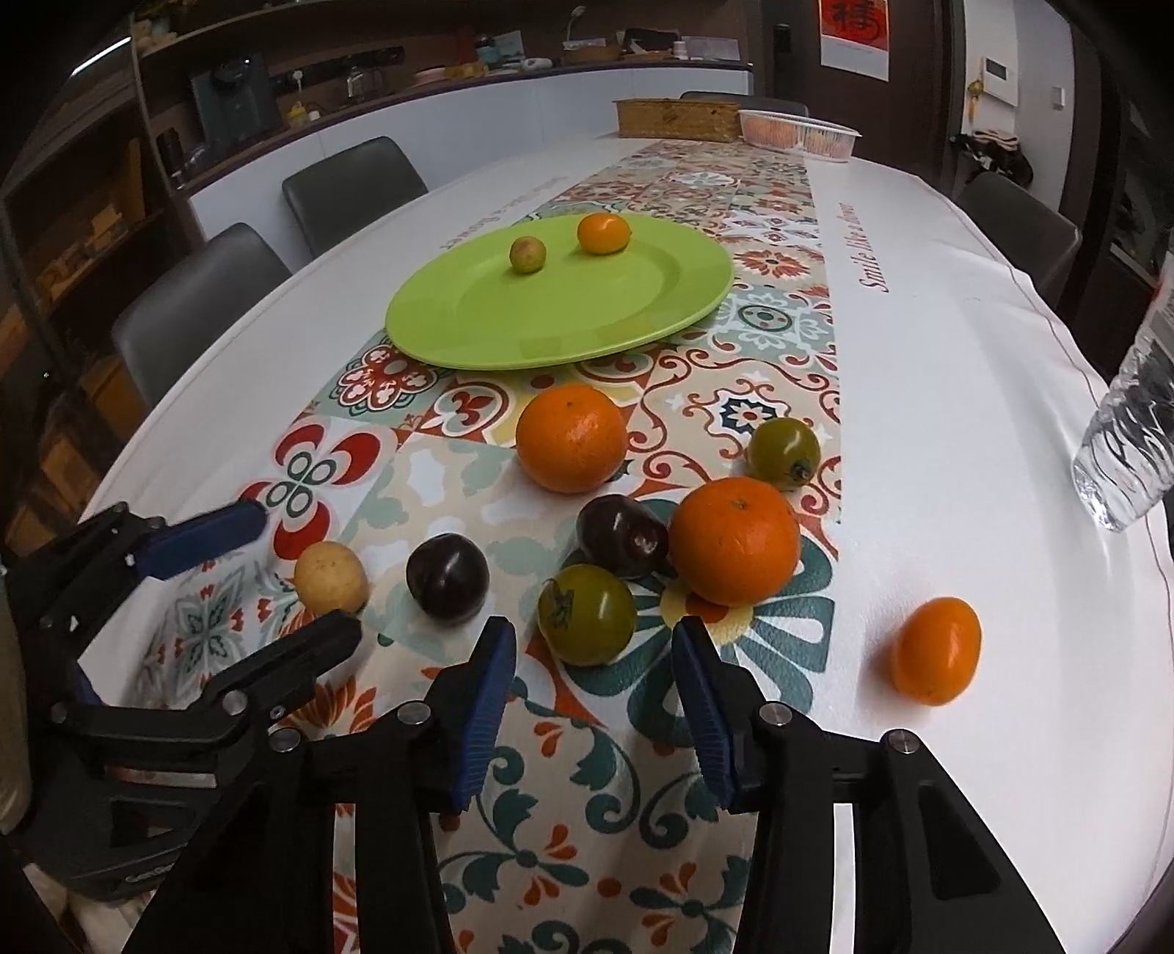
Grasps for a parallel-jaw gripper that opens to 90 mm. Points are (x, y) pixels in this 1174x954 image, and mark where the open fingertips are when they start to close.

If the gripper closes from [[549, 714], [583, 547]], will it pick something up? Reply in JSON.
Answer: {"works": true}

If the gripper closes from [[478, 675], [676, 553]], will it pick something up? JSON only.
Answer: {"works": true}

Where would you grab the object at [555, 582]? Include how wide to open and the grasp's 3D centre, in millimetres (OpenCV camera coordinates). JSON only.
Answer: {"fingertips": [[510, 649], [666, 602]], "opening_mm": 50, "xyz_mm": [-2, 36, 132]}

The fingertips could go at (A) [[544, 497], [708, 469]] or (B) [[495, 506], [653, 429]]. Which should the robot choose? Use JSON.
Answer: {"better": "B", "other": "finger_hits_object"}

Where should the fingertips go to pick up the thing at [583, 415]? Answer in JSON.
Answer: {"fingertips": [[498, 479], [654, 448]]}

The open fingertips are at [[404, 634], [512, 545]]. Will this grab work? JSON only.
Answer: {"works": true}

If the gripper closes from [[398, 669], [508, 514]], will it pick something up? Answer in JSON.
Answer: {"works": true}

